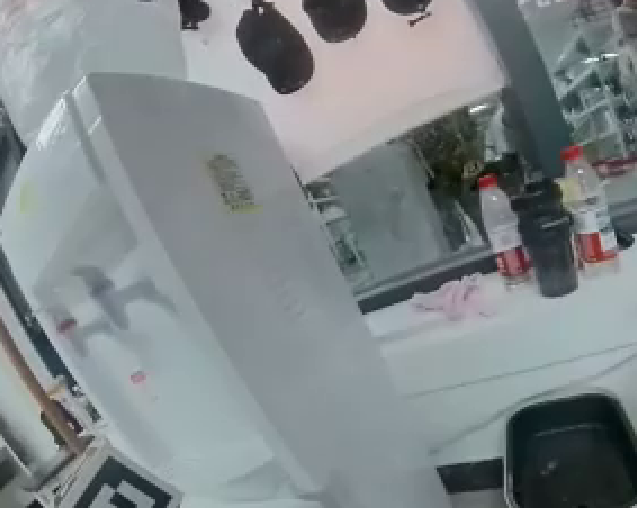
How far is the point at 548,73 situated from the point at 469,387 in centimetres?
65.0

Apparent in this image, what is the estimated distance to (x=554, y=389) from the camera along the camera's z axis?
47.4cm

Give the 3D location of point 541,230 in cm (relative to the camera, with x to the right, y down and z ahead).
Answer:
(35.1, -5.8, 50.0)

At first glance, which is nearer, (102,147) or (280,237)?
(102,147)

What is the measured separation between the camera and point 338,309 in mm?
468

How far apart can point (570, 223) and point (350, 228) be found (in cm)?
62.4

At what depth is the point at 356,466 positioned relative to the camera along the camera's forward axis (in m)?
0.348

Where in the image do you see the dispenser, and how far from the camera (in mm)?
(239, 340), 295 mm

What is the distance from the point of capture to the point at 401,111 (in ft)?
2.753

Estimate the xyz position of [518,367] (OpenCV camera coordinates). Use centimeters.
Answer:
(34.2, 17.7, 50.1)

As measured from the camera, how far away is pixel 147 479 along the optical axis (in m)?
0.185

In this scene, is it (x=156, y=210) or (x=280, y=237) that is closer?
(x=156, y=210)

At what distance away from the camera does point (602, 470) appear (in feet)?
1.090

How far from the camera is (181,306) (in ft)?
0.912

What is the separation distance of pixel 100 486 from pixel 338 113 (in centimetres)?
89.9

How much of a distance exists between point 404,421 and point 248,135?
1.568 ft

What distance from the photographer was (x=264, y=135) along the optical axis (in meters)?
0.485
